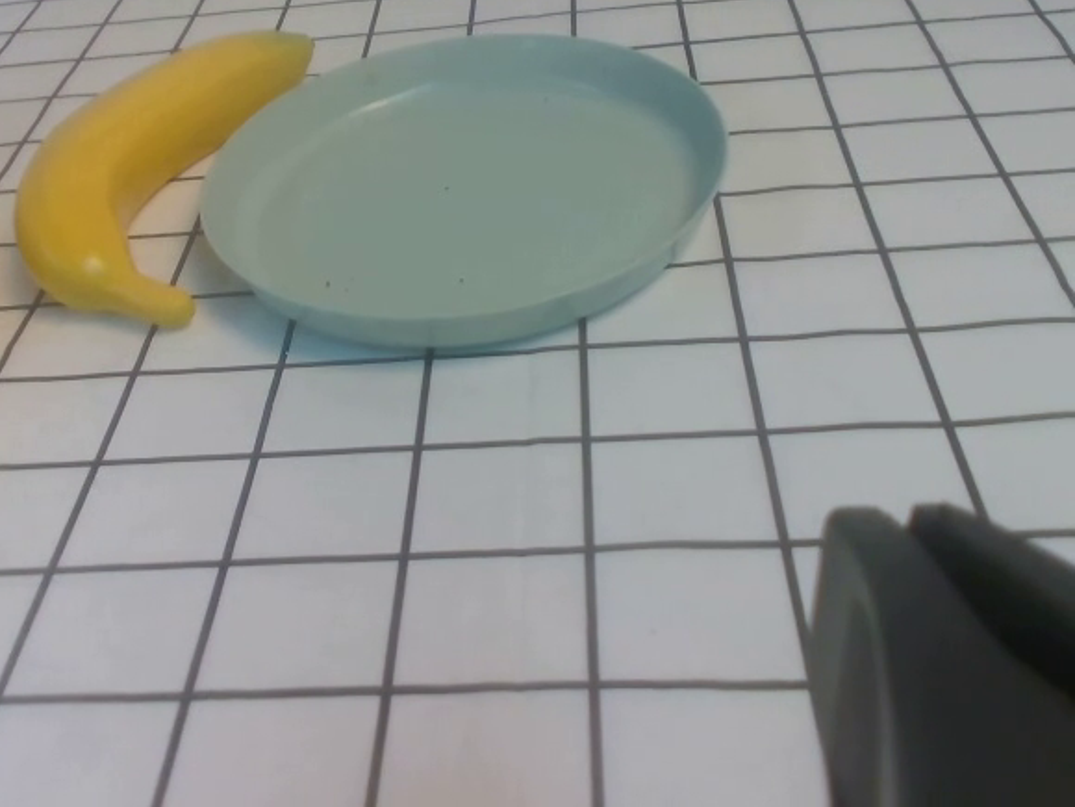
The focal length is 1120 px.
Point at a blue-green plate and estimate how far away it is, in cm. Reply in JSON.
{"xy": [475, 190], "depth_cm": 41.0}
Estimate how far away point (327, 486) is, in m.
0.31
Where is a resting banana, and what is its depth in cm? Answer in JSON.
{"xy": [130, 140], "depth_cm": 41.7}
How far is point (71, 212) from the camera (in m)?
0.38
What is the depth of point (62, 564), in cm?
30.5
